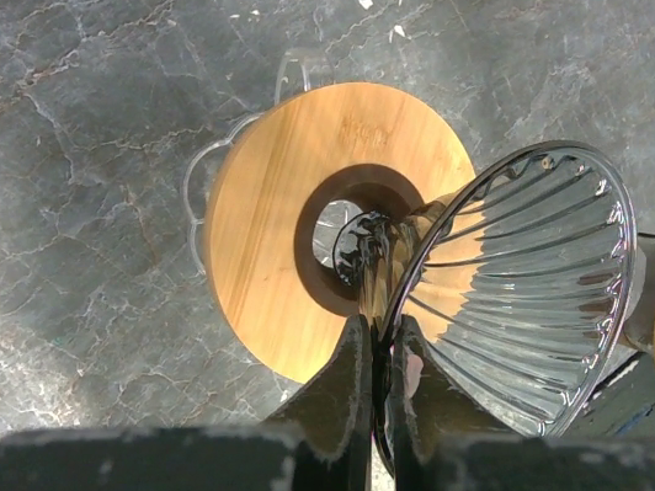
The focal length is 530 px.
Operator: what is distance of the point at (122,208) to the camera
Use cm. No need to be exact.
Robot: Its depth is about 26 centimetres.
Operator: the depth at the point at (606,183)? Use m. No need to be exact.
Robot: It's roughly 0.15 metres from the lens.
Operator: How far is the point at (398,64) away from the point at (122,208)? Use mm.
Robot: That's roughly 170 millimetres.
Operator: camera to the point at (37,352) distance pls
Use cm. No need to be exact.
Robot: Looks like 25 centimetres.
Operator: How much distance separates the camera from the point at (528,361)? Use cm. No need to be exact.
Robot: 19 centimetres.
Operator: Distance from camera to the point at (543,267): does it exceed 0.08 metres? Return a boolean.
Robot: True
